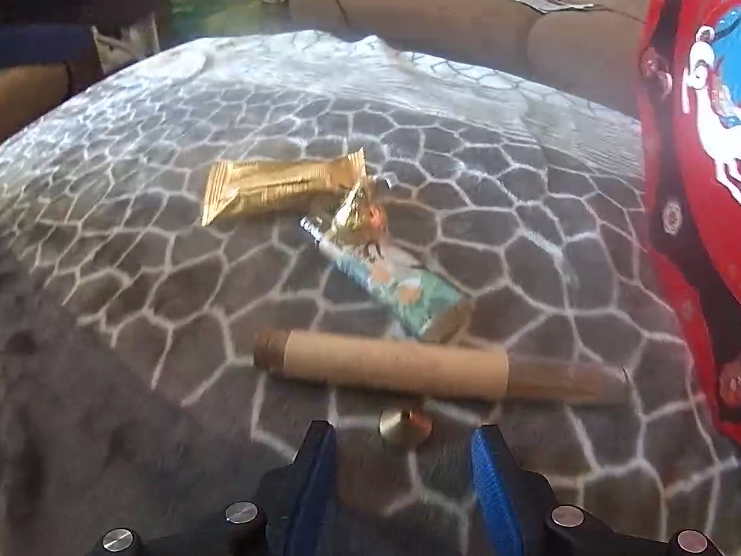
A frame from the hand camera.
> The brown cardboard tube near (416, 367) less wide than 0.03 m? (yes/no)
Yes.
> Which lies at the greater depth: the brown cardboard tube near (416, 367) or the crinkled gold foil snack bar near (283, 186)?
The crinkled gold foil snack bar.
